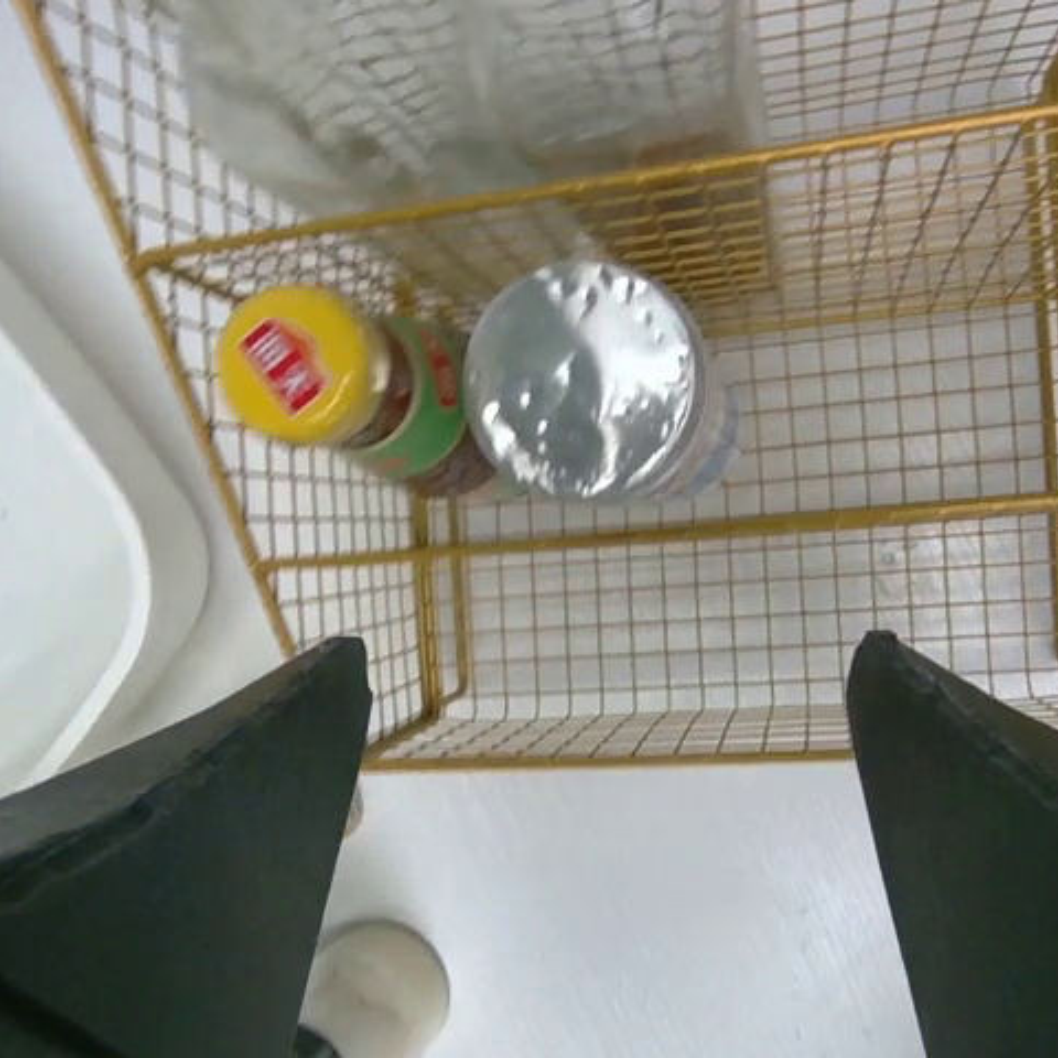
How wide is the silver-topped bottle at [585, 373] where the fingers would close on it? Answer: Probably around 2 in.
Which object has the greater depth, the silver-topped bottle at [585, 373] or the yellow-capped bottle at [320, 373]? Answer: The silver-topped bottle, I'd say.
